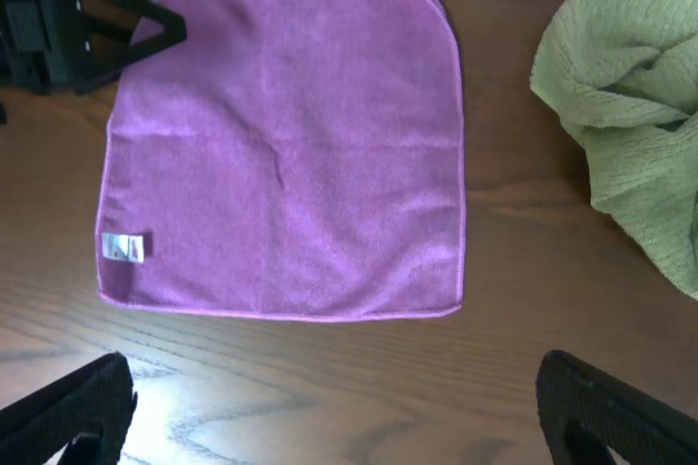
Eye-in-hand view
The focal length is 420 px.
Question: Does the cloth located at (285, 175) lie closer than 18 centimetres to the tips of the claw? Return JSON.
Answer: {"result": false}

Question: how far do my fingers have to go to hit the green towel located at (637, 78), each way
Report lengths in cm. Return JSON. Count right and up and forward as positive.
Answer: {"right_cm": 24.3, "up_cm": 4.5, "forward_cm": 27.9}

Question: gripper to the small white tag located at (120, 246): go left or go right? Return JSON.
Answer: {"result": "left"}

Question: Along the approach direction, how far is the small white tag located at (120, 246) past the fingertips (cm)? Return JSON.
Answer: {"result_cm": 23.0}

